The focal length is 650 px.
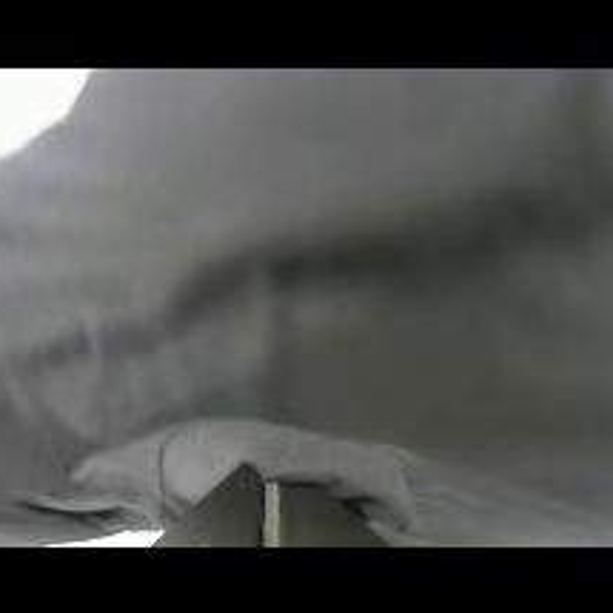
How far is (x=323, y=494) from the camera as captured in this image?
0.16 metres

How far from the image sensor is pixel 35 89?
42.2 centimetres

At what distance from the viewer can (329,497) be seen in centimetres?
15.6

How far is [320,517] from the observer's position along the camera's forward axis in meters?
0.14

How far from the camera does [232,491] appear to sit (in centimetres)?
15.7

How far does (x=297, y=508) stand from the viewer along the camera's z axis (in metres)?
0.15
